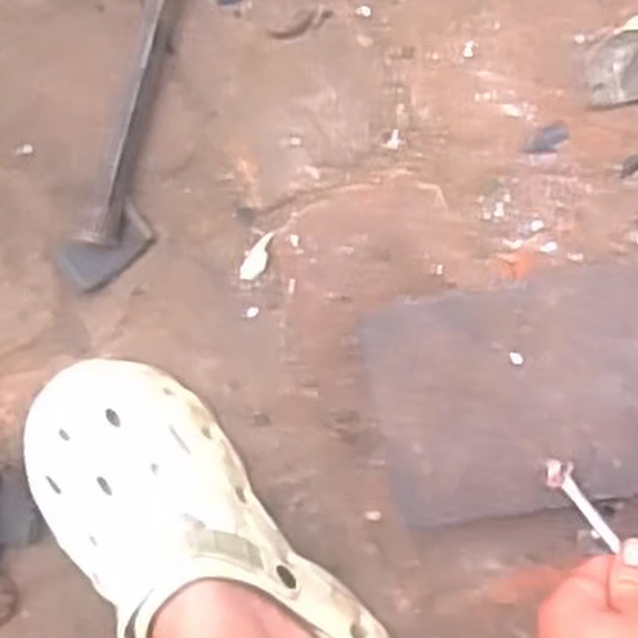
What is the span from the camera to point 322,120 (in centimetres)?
60.7

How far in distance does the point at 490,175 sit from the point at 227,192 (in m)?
0.15

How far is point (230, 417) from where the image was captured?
0.64 m

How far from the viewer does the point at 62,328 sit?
0.66m

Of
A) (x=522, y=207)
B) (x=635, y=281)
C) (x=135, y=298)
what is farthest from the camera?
(x=135, y=298)

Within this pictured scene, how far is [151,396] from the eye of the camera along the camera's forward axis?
1.989 ft

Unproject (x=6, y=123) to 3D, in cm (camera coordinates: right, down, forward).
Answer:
(-18.8, -11.8, 65.8)

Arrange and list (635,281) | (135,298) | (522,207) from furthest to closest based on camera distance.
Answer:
(135,298), (522,207), (635,281)

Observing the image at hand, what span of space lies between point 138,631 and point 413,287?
0.24m

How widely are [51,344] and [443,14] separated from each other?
12.03 inches

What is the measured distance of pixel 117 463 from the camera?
1.936ft

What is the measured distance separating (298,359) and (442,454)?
4.57 inches

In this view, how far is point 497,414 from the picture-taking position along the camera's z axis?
540 mm

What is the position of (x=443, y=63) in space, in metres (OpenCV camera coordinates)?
(0.069, -0.141, 0.590)

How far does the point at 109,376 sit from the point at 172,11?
208 millimetres

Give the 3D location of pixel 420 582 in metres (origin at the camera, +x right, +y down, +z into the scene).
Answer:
(0.060, 0.155, 0.624)

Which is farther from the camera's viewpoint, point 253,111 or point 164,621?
point 253,111

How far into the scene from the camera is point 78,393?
0.60 m

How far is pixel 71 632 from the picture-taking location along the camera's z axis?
67.4 cm

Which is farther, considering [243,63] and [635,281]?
[243,63]

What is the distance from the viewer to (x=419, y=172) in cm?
60.3

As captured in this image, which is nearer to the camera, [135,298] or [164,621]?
[164,621]

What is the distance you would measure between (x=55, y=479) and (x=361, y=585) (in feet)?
0.61
